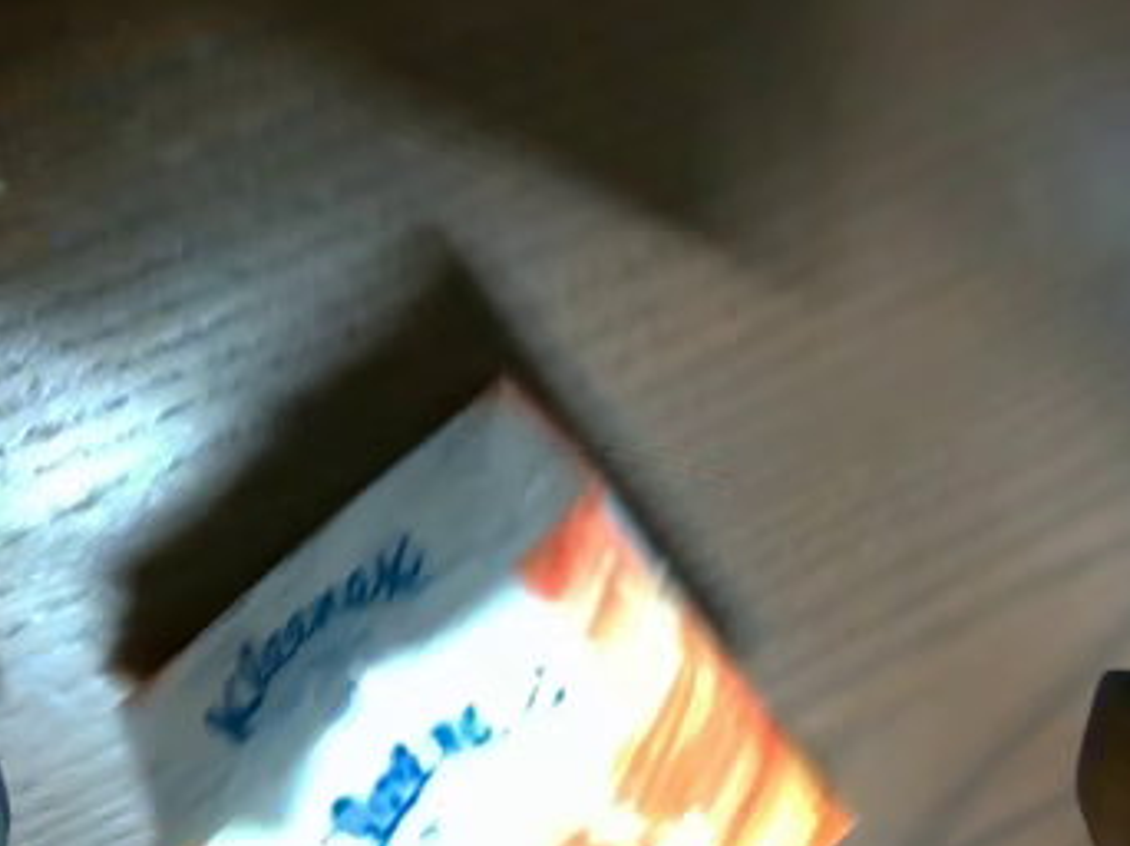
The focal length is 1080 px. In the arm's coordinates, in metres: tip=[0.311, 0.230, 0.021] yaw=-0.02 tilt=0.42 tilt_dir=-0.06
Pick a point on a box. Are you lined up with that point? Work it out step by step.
Box: at (493, 801)
Where the gripper would land: (492, 755)
Offset right in the picture ≈ 0.000 m
Offset up in the picture ≈ -0.006 m
Picture right, in the arm's axes = (cos(yaw), sin(yaw)) = (cos(-0.02), sin(-0.02)) = (1.000, -0.020)
Picture up, in the arm's axes = (-sin(yaw), cos(yaw)) = (0.020, 1.000)
Move = offset right × picture right + offset up × picture up = 0.000 × (1.000, -0.020) + (-0.006) × (0.020, 1.000) = (0.000, -0.006) m
Target = tip + move = (0.311, 0.230) + (0.000, -0.006) = (0.311, 0.224) m
Distance to move = √(0.000² + (-0.006)²) = 0.006 m
Lined up (within 0.02 m)? 0.006 < 0.02, so yes
